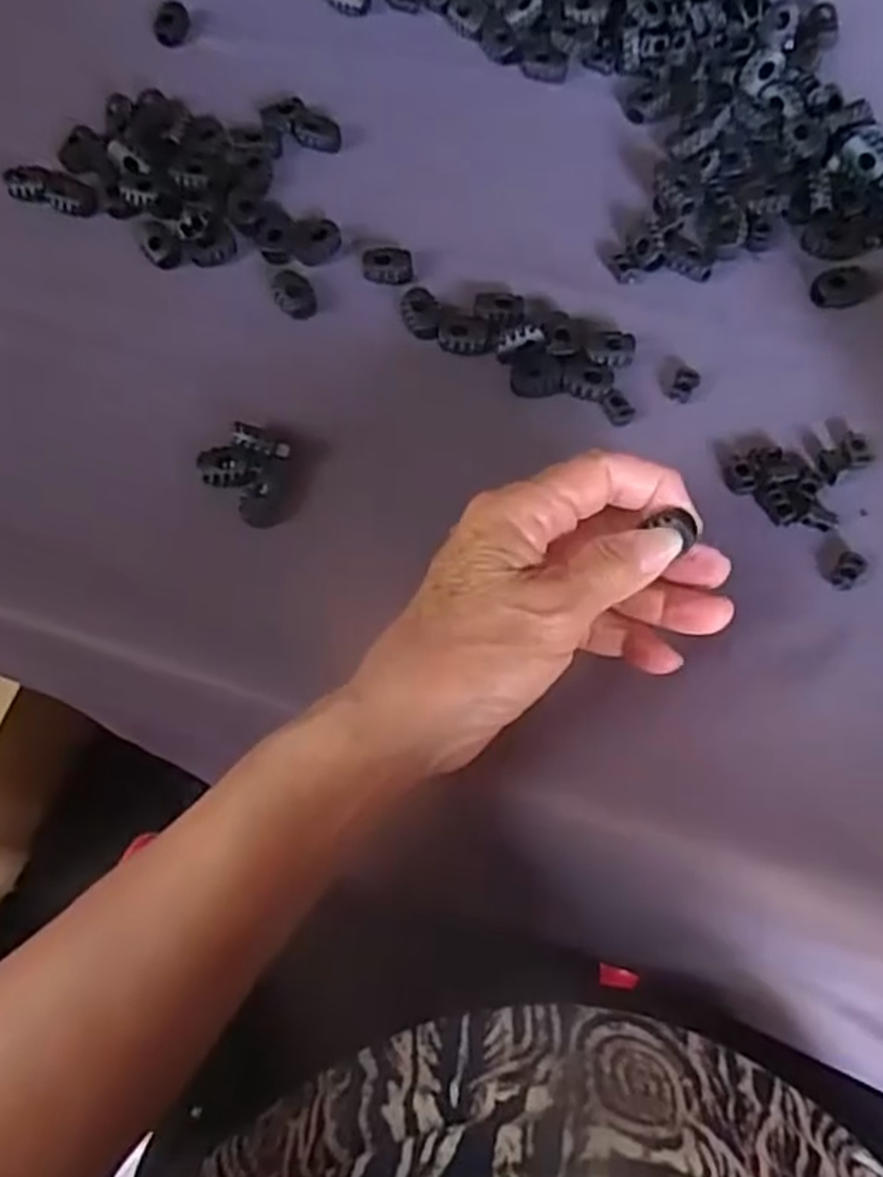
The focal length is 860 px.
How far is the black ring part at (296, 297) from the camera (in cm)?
38.8
